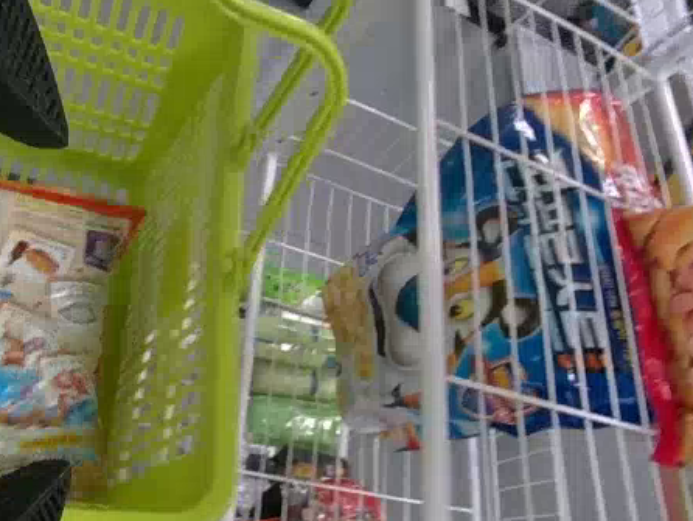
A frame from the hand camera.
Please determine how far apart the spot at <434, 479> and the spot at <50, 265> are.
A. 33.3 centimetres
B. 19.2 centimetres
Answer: A
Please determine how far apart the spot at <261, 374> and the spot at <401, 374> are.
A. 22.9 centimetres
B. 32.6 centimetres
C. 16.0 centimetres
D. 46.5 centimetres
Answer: B
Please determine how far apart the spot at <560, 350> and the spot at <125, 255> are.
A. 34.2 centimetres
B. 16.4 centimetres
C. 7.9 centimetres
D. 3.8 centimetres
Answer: A
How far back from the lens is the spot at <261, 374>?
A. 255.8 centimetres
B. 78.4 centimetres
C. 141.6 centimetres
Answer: B
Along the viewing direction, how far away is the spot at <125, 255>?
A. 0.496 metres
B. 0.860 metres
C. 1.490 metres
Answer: A
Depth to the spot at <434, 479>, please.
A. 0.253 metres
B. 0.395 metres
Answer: A
